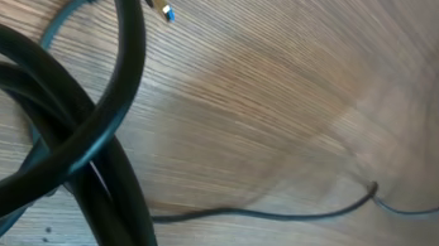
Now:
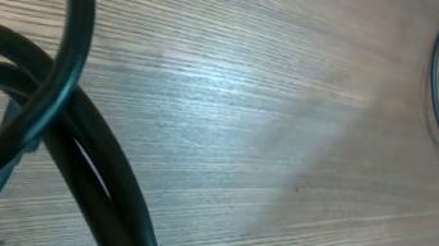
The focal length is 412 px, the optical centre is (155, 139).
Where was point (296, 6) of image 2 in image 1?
[309, 64]
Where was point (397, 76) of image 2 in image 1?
[371, 134]
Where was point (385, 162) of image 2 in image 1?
[349, 206]
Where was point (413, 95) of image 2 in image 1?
[379, 152]
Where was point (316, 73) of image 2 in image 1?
[313, 122]
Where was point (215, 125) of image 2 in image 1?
[231, 153]
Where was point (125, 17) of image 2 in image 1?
[185, 51]
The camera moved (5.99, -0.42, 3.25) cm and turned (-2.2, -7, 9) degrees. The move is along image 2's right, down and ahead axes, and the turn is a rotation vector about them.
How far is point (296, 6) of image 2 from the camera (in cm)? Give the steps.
Match in image 1: (309, 64)
Lens distortion: small
Without the rotation = (309, 64) rotated by (2.2, 7, -9) degrees = (355, 14)
Disparity in x = 355 − 296 = 59 px
Pixels from centre = 355 − 155 = 200 px
Depth = (focal length × move right − pixels from centre × move ahead) ÷ disparity = (412 × 5.99 − 200 × 3.25) ÷ 59 = (2467.88 − 650) ÷ 59 = 1817.88 ÷ 59 = 30.8 cm
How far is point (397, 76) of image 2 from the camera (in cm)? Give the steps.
Match in image 1: (371, 134)
Lens distortion: small
Without the rotation = (371, 134) rotated by (2.2, 7, -9) degrees = (435, 77)
Disparity in x = 435 − 397 = 38 px
Pixels from centre = 435 − 155 = 280 px
Depth = (focal length × move right − pixels from centre × move ahead) ÷ disparity = (412 × 5.99 − 280 × 3.25) ÷ 38 = (2467.88 − 910) ÷ 38 = 1557.88 ÷ 38 = 41.0 cm
